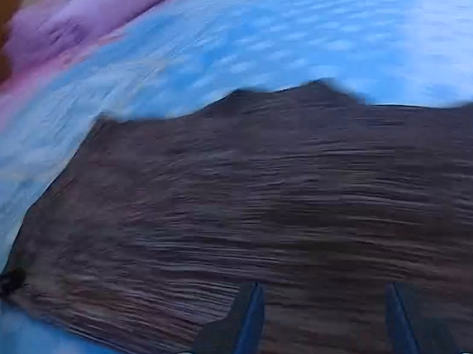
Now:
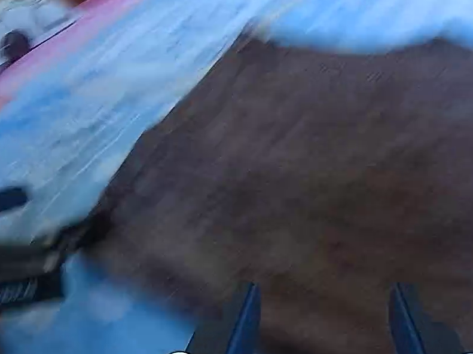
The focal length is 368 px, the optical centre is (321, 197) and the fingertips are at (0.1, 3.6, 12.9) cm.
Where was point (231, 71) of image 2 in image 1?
[87, 151]
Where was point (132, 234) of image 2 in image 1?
[37, 282]
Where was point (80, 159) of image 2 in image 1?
out of view
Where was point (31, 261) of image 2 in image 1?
out of view
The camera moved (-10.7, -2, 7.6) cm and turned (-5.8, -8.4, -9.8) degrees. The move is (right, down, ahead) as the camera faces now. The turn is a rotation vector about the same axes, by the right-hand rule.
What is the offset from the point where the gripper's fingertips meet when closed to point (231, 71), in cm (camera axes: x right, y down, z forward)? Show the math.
Match in image 1: (87, 151)
Lens distortion: too large to triangulate
Depth by eye ≈ 27.9 cm
Right of the camera ≈ -7.3 cm
Down from the camera ≈ -10.1 cm
From the fingertips = (right, down, depth) - fingertips = (-7.3, -10.1, 27.9) - (0.1, 3.6, 12.9) = (-7.4, -13.7, 15.0) cm
Between the fingers? no
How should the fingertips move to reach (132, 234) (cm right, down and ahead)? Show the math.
Match in image 1: (37, 282)
Lens distortion: too large to triangulate
Depth by eye ≈ 18.8 cm
Right of the camera ≈ -10.7 cm
Down from the camera ≈ 2.1 cm
From the fingertips = (right, down, depth) - fingertips = (-10.7, 2.1, 18.8) - (0.1, 3.6, 12.9) = (-10.8, -1.5, 5.9) cm
Between the fingers? no
